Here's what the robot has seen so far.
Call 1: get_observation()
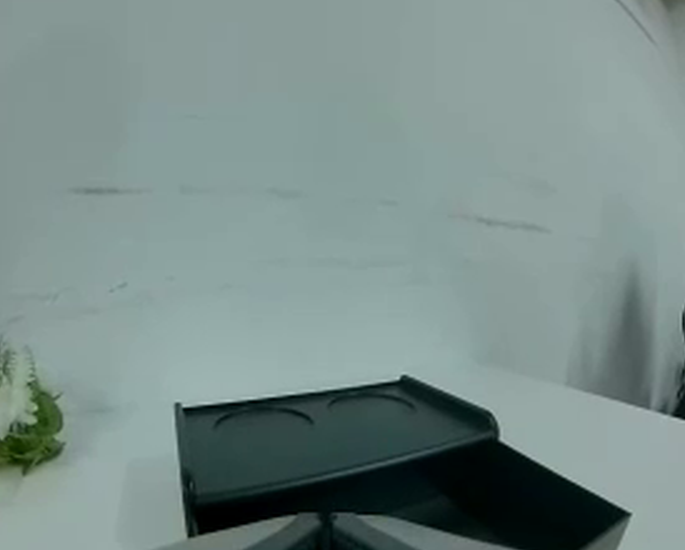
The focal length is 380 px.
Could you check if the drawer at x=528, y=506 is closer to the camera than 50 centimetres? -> Yes
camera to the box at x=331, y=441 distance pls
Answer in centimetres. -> 26.0
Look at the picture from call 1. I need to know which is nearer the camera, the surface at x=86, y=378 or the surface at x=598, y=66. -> surface at x=86, y=378
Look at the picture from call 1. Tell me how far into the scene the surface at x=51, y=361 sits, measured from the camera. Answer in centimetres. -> 41.4
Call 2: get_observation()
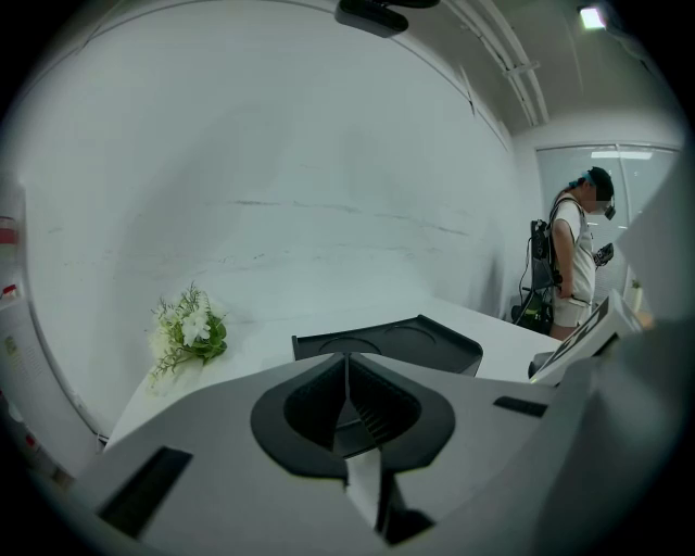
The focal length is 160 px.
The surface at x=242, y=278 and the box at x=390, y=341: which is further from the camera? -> surface at x=242, y=278
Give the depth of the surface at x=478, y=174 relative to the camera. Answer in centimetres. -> 76.3
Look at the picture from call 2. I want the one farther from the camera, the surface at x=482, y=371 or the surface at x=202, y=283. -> surface at x=202, y=283
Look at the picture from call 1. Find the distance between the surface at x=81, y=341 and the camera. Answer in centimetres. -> 43.6
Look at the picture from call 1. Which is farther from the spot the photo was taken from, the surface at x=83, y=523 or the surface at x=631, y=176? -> surface at x=631, y=176
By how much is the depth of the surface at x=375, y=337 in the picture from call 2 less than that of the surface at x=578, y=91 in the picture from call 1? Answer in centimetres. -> 79.6
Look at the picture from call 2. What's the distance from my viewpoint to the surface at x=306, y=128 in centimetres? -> 35.4
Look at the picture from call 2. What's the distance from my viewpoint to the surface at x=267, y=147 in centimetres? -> 32.6
